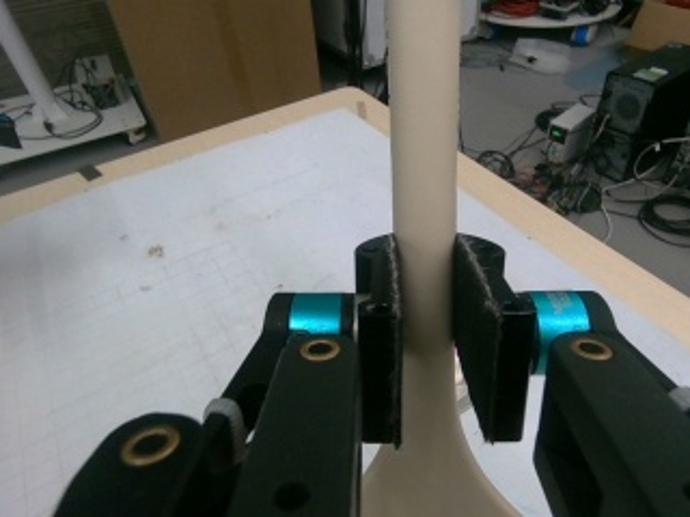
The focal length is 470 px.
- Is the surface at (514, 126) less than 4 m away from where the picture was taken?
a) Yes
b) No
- a)
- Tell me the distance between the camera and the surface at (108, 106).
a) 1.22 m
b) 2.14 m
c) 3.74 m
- b)
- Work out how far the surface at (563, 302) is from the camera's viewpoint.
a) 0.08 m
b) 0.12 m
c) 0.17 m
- a)
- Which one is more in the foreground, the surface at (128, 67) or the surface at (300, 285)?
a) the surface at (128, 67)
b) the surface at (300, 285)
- b)
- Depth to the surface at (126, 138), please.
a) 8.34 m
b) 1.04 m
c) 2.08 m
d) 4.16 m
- c)
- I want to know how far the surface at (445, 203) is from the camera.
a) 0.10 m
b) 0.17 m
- a)
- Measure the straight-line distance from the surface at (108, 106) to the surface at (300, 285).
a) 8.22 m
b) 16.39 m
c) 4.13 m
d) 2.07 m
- d)
